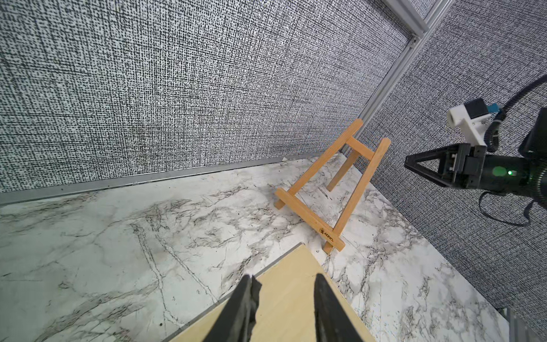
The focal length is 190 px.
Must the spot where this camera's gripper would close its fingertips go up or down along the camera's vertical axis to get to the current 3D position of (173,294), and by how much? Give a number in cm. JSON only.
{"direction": "down", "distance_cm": 12.0}

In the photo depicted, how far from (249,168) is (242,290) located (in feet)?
1.538

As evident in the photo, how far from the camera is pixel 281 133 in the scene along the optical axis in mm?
601

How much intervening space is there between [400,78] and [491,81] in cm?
23.5

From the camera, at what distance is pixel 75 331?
227 millimetres

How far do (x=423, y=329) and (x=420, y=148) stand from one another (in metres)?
0.516

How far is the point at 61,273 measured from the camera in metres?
0.256

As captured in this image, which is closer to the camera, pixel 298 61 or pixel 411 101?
pixel 298 61

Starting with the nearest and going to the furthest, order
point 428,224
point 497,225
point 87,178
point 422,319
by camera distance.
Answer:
point 87,178, point 422,319, point 497,225, point 428,224

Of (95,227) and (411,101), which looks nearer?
(95,227)

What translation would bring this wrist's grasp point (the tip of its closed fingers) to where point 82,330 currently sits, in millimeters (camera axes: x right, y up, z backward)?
(-237, -127, -135)

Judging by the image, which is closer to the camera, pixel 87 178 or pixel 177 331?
pixel 177 331

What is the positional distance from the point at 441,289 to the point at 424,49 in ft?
2.281

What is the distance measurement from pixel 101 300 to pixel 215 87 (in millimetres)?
372

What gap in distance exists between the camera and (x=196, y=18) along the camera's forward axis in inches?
12.06

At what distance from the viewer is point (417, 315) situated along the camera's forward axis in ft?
1.408

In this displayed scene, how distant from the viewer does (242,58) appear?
1.274 ft

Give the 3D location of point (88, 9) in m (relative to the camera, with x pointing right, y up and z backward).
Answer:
(-0.241, 0.194, -0.242)

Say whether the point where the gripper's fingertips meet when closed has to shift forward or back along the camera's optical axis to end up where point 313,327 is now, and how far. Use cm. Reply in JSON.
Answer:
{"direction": "back", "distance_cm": 3.3}

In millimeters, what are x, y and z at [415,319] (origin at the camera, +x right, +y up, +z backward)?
(304, -302, -422)

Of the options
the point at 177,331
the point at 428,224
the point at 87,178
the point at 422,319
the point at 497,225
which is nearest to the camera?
the point at 177,331

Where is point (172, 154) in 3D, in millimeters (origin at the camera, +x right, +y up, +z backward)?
(-243, 42, -437)

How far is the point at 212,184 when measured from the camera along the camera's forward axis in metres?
0.453

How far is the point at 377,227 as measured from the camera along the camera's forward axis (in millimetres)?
593

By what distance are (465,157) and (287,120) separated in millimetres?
406

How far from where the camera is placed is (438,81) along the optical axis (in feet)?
2.042

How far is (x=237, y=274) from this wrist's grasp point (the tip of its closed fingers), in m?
0.283
